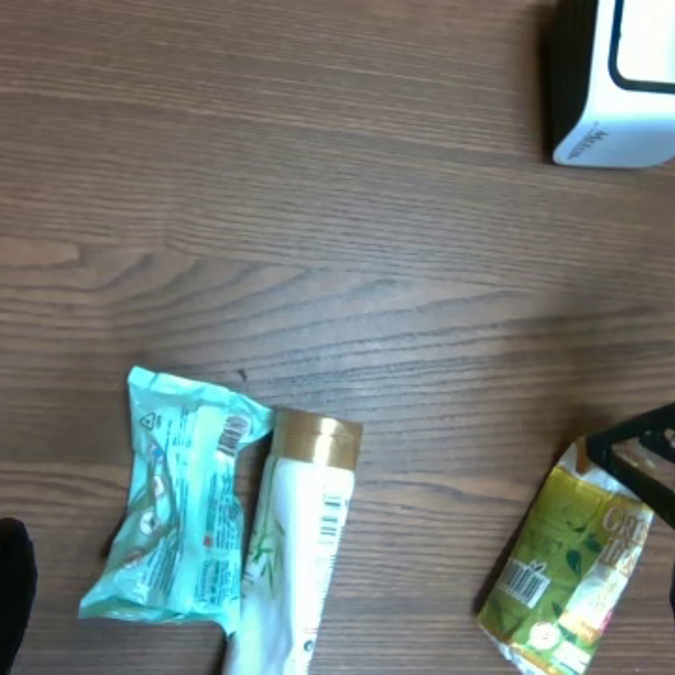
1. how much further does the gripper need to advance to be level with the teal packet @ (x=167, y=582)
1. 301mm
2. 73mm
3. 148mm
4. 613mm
3
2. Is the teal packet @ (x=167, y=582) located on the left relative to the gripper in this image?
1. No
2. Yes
2
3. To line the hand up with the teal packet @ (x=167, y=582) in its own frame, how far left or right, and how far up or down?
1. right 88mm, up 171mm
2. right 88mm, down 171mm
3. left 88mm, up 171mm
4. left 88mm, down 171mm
4
